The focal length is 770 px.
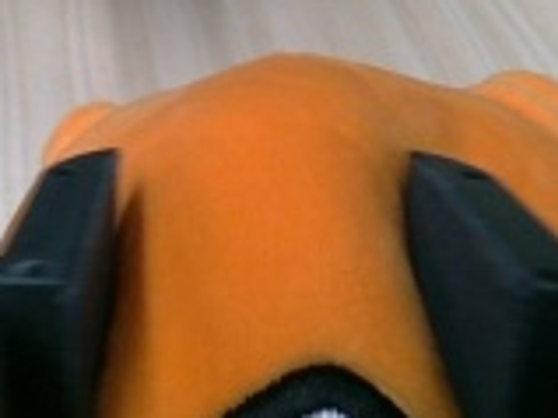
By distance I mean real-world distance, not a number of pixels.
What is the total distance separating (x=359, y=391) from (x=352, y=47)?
7.31 inches

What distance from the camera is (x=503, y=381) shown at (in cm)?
7.5

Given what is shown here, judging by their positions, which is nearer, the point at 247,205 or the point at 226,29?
the point at 247,205

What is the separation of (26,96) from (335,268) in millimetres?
186

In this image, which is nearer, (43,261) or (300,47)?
(43,261)

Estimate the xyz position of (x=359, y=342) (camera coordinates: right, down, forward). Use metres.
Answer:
(0.008, 0.013, 0.080)

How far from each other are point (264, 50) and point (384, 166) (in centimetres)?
15.9

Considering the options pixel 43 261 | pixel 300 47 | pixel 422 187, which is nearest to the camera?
pixel 43 261

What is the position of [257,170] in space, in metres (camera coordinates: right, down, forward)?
(-0.003, -0.005, 0.091)

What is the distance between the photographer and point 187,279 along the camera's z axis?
0.277 ft

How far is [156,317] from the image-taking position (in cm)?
8.3

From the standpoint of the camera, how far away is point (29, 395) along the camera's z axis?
0.071m

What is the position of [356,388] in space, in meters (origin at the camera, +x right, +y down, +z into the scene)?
(0.007, 0.017, 0.077)

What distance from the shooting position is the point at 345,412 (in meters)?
0.075

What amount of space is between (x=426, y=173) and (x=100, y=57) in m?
0.181

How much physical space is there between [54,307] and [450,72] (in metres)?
0.194

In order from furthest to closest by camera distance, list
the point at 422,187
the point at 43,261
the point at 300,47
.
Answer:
the point at 300,47
the point at 422,187
the point at 43,261

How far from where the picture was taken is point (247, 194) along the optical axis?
0.089 m

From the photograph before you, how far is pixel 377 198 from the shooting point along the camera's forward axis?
94 mm

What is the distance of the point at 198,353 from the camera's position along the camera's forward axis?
79 millimetres

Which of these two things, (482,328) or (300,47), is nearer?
(482,328)

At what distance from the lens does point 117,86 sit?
24.2 centimetres
